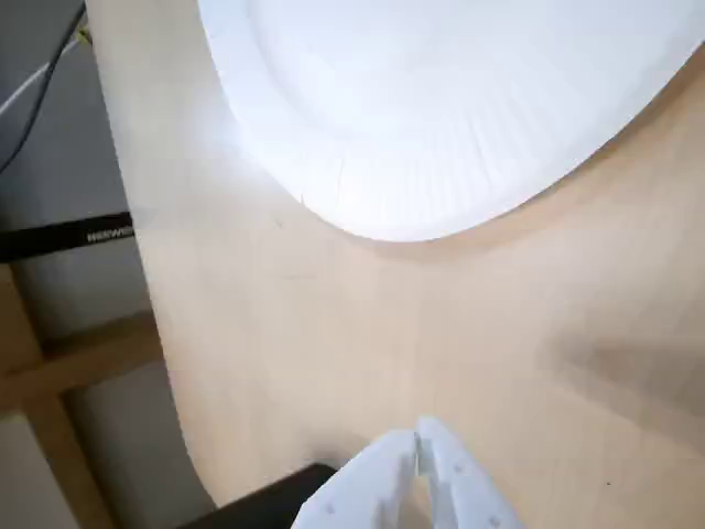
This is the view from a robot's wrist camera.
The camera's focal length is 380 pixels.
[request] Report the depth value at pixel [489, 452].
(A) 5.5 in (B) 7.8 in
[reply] A
